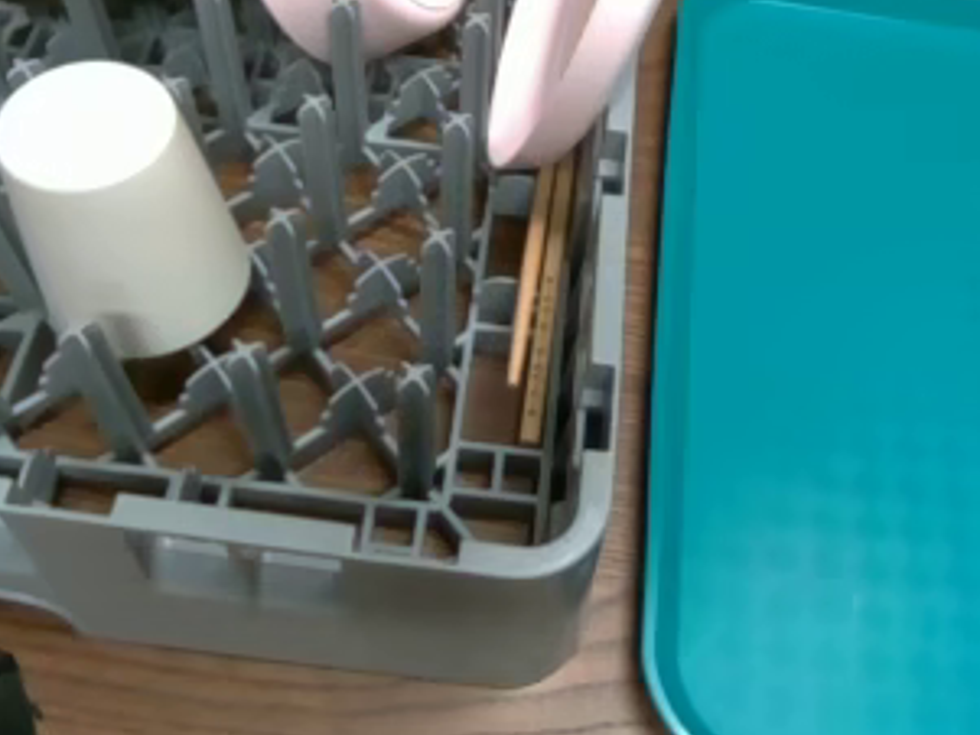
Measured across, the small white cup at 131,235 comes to 0.064 metres.
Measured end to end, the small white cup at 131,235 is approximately 0.100 metres.
